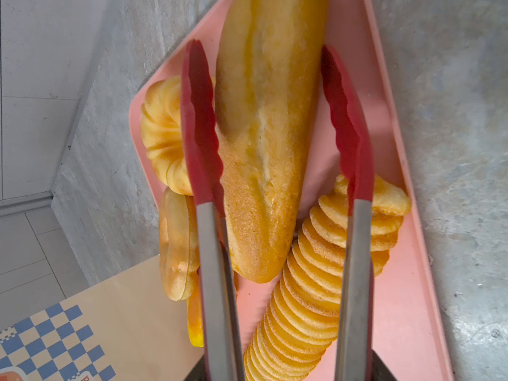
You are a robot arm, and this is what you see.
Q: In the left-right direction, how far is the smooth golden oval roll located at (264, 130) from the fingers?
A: 0.015 meters left.
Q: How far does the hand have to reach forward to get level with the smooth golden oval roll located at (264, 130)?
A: Around 0.075 meters to go.
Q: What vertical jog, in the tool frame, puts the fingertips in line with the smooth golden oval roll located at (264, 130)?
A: Around 0.065 meters up, I think.
